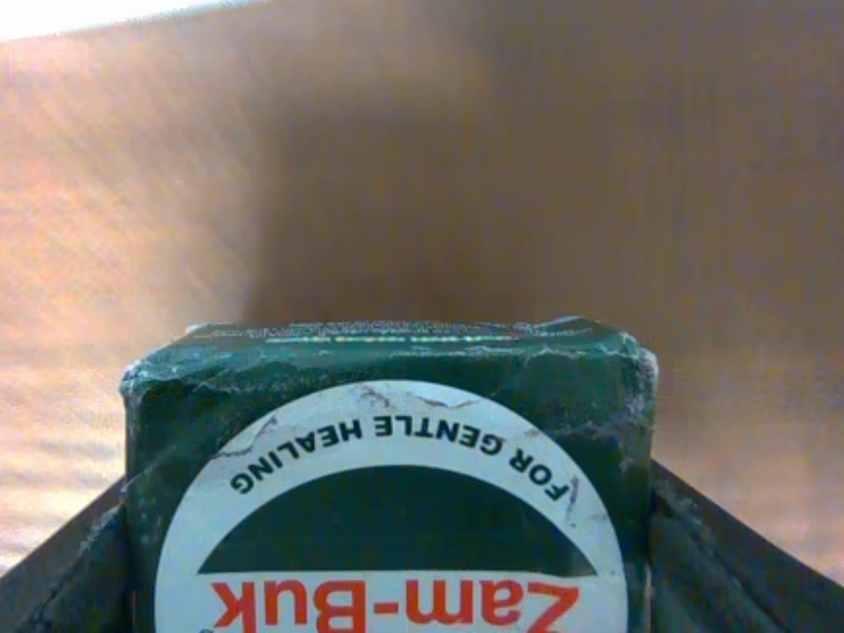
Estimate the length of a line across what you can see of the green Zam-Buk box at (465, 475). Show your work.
Real size ≈ 5.8 cm
Edges: (127, 475), (649, 475)
Apparent size = 649 - 127 = 522 px
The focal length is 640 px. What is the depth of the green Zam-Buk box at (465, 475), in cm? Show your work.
Depth = focal length · real size / apparent size = 640 · 5.8 / 522 = 7.1 cm
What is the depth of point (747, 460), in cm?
11.8
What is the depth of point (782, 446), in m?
0.12
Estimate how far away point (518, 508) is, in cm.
6.9
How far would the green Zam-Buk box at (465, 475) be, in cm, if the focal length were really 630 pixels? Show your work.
Depth = focal length · real size / apparent size = 630 · 5.8 / 522 = 7.0 cm
